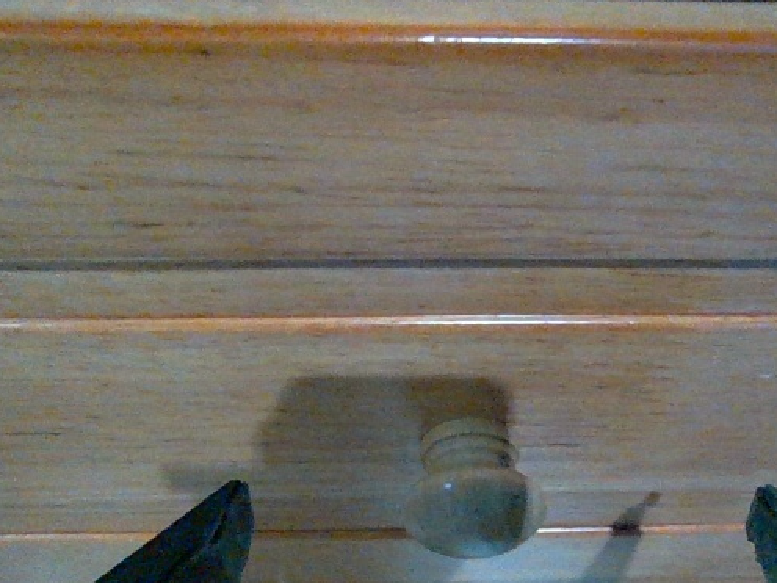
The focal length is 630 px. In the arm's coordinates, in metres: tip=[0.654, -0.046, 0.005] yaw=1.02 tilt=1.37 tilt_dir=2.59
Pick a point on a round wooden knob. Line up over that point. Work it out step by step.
Round wooden knob: pixel (472, 508)
Going straight down, the gripper lands at: (497, 509)
Offset right in the picture ≈ -0.004 m
Offset up in the picture ≈ 0.000 m
Picture right, in the arm's axes = (cos(yaw), sin(yaw)) = (cos(1.02), sin(1.02)) = (0.523, 0.852)
Picture up, in the arm's axes = (-sin(yaw), cos(yaw)) = (-0.852, 0.523)
Move = offset right · picture right + offset up · picture up = -0.004 · (0.523, 0.852) + 0.000 · (-0.852, 0.523) = (-0.002, -0.003) m
Target = tip + move = (0.654, -0.046) + (-0.002, -0.003) = (0.652, -0.049) m
Distance to move = √((-0.002)² + (-0.003)²) = 0.004 m
Lined up before the move (within 0.02 m)? 0.004 < 0.02, so yes
